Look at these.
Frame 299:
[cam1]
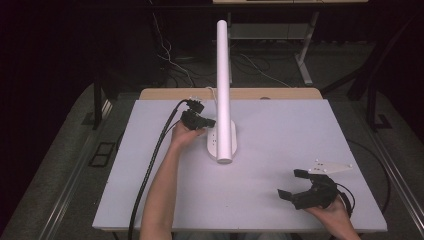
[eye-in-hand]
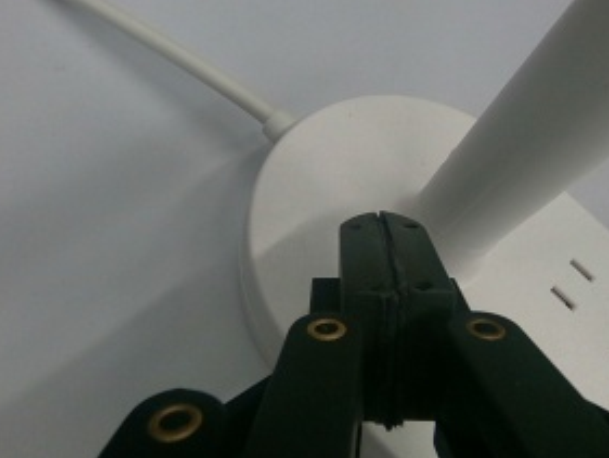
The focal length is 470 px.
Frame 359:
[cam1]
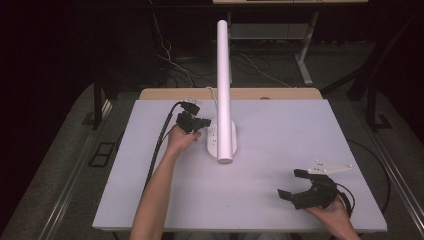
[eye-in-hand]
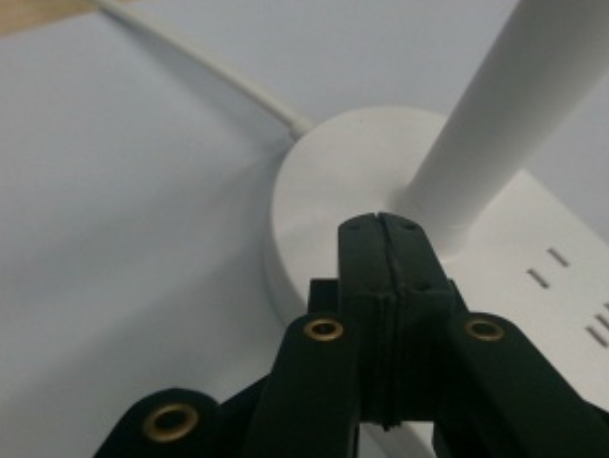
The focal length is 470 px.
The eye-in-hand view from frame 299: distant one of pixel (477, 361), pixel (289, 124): pixel (289, 124)
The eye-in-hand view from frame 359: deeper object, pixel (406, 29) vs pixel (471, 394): pixel (406, 29)
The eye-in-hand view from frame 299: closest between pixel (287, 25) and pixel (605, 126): pixel (605, 126)
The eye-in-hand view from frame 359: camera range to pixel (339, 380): 2.4 inches
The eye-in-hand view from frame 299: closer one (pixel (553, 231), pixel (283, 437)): pixel (283, 437)
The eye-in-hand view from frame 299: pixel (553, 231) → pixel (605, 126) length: 2.9 inches
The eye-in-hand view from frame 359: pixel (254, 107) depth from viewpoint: 8.0 inches
